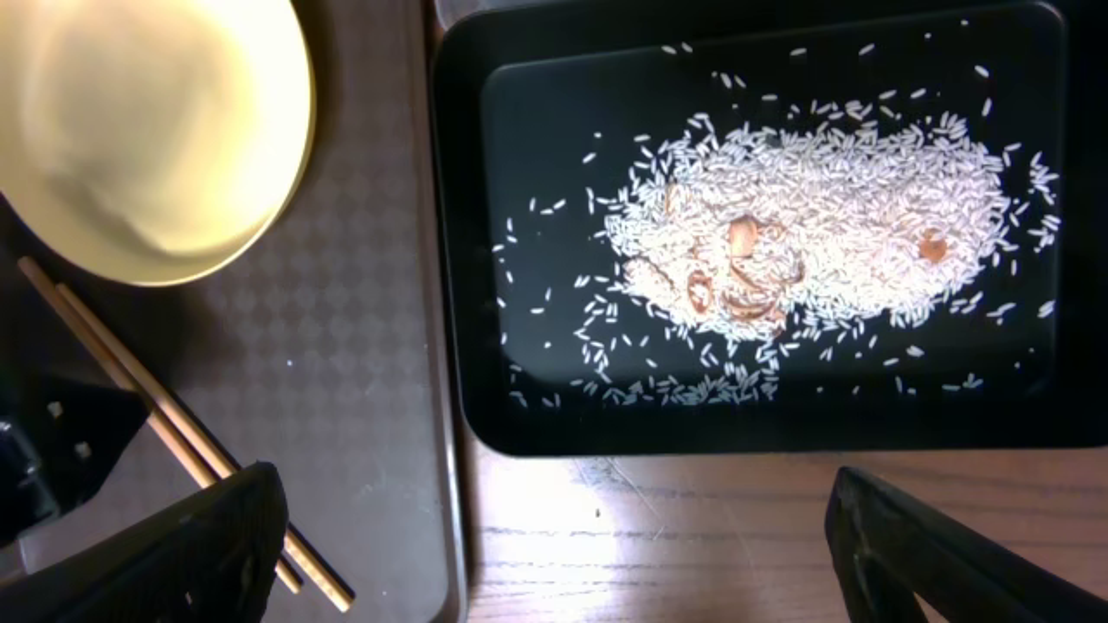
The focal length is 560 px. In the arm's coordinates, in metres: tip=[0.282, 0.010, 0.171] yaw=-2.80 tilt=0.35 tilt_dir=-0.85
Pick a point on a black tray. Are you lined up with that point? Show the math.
Black tray: at (556, 71)
Where the gripper would land: (600, 342)
Offset right in the picture ≈ -0.022 m
Offset up in the picture ≈ 0.128 m
Picture right, in the arm's axes = (cos(yaw), sin(yaw)) = (cos(-2.80), sin(-2.80)) = (-0.942, -0.335)
Picture up, in the arm's axes = (-sin(yaw), cos(yaw)) = (0.335, -0.942)
Move = offset right * picture right + offset up * picture up = -0.022 * (-0.942, -0.335) + 0.128 * (0.335, -0.942) = (0.064, -0.113) m
Target = tip + move = (0.282, 0.010) + (0.064, -0.113) = (0.346, -0.103) m
Distance to move = sqrt(0.064^2 + (-0.113)^2) = 0.130 m
Lined up (within 0.02 m)? 0.130 >= 0.02, so no
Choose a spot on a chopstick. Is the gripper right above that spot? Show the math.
Chopstick: at (167, 433)
Where the gripper would land: (600, 342)
Offset right in the picture ≈ -0.243 m
Offset up in the picture ≈ -0.060 m
Picture right, in the arm's axes = (cos(yaw), sin(yaw)) = (cos(-2.80), sin(-2.80)) = (-0.942, -0.335)
Picture up, in the arm's axes = (-sin(yaw), cos(yaw)) = (0.335, -0.942)
Move = offset right * picture right + offset up * picture up = -0.243 * (-0.942, -0.335) + (-0.060) * (0.335, -0.942) = (0.209, 0.138) m
Target = tip + move = (0.282, 0.010) + (0.209, 0.138) = (0.491, 0.148) m
Distance to move = sqrt(0.209^2 + 0.138^2) = 0.250 m
Lined up (within 0.02 m)? 0.250 >= 0.02, so no
